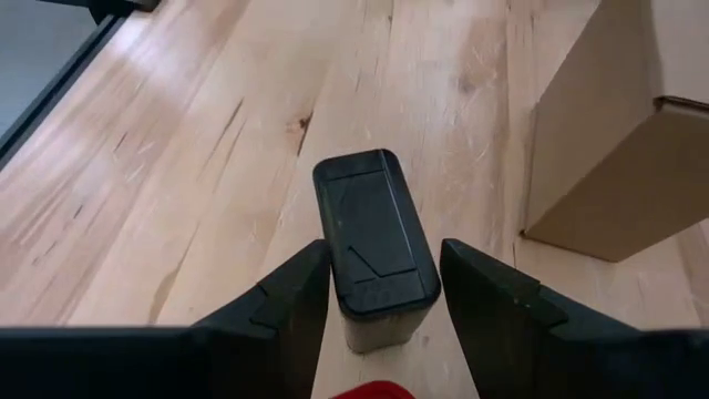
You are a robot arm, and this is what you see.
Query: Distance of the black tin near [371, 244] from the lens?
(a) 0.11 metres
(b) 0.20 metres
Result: a
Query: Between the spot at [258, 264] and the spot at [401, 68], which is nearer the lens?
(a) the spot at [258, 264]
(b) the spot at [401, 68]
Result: a
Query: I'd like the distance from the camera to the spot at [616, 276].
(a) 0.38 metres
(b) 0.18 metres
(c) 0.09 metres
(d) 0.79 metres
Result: b
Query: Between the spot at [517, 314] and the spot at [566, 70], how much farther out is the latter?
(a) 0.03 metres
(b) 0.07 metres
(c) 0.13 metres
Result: c
